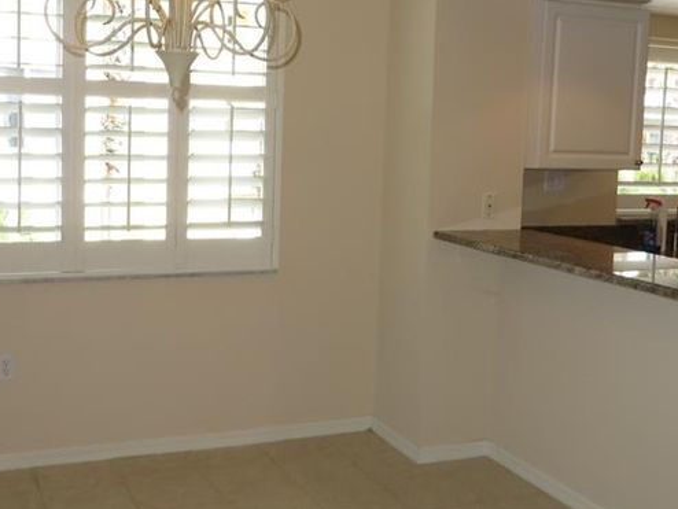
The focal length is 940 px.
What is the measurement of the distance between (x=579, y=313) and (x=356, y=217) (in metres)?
1.18

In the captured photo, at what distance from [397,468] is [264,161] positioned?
4.85 feet

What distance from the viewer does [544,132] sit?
4218 mm

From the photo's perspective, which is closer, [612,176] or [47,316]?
[47,316]

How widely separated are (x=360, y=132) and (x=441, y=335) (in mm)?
1020

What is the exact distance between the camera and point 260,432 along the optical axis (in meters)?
4.43

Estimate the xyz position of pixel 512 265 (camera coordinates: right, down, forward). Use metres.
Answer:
(0.77, 0.05, 4.22)

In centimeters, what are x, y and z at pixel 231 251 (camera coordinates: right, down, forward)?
(-48, -1, 423)

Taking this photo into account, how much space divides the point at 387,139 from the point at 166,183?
1.08m

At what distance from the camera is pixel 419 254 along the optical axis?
165 inches

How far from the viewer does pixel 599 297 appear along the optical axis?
12.2 feet

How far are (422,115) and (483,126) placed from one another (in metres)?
0.28

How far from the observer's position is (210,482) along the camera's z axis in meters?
3.95

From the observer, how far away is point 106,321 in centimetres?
409

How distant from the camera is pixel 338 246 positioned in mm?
4461

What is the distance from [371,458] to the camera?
4276 millimetres

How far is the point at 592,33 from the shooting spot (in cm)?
422

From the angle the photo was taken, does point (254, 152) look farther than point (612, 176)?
No

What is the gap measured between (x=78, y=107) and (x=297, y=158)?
3.28ft

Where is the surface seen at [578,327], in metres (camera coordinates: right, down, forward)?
(0.97, 0.29, 3.83)
